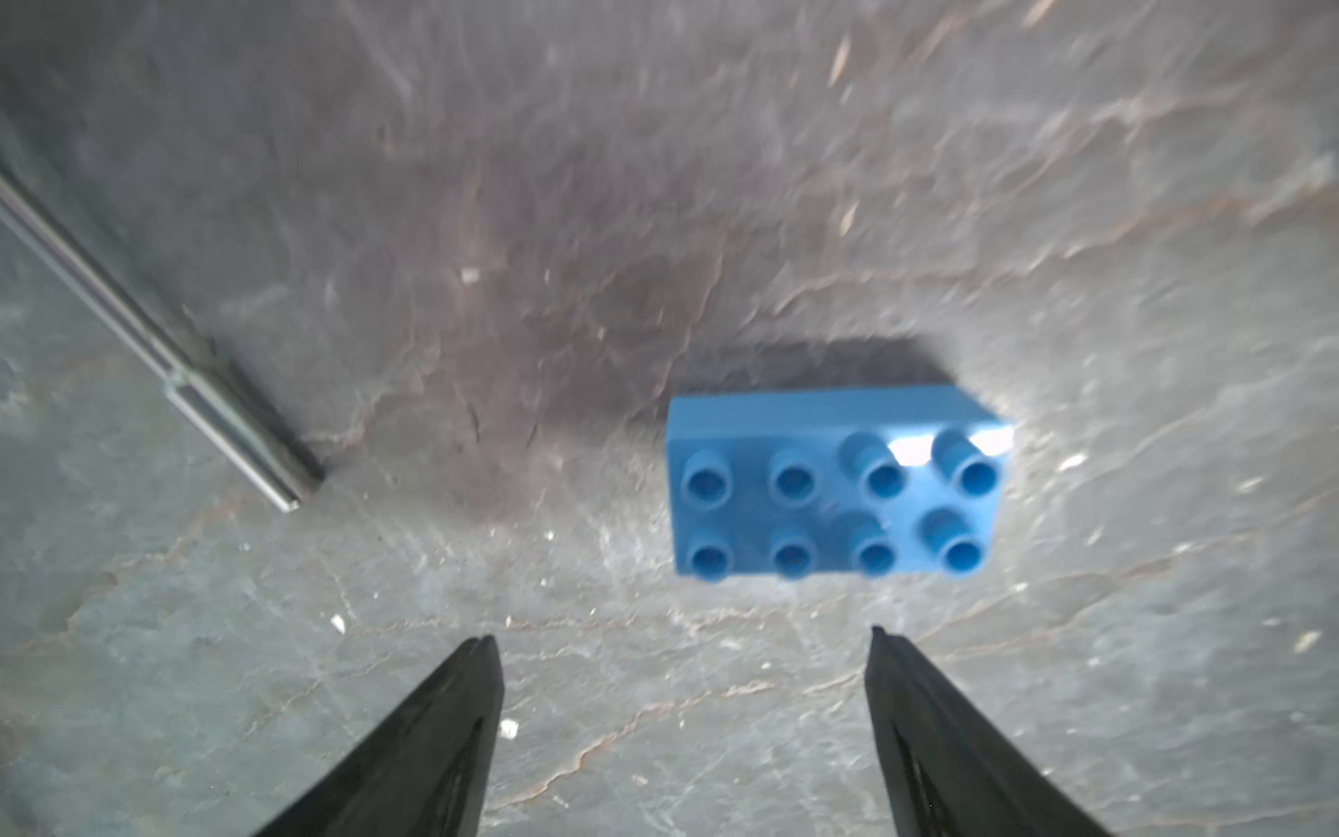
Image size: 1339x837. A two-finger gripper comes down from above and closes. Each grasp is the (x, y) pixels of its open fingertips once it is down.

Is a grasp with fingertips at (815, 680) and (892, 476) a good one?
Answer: No

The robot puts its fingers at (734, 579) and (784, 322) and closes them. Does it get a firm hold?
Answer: Yes

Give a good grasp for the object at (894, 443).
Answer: [[795, 602], [902, 272]]

